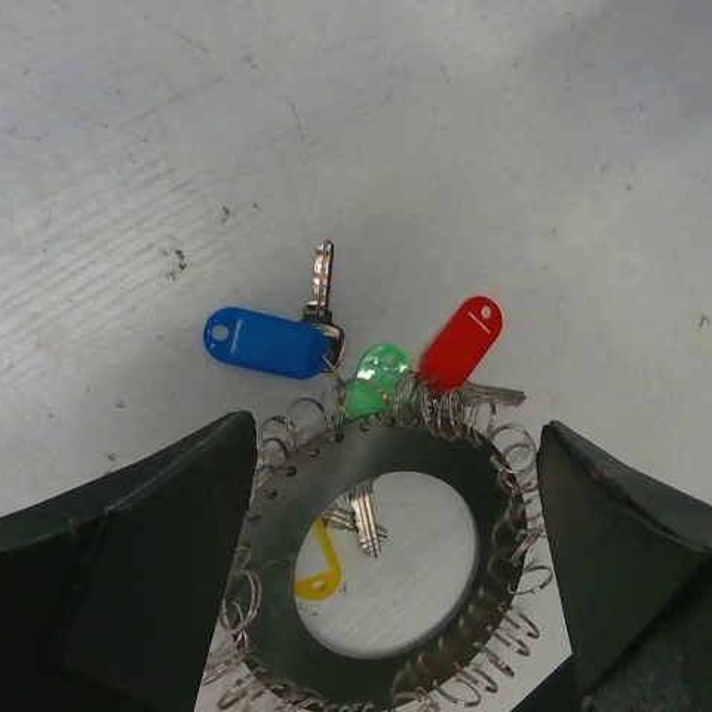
Pushing the small silver key at [473, 392] away from the blue key at [241, 337]: right or left, camera view?
Right

If the gripper swept sideways toward the blue key at [241, 337], which of its sides, right or left, would the gripper reach last, as seen from the camera?
Left

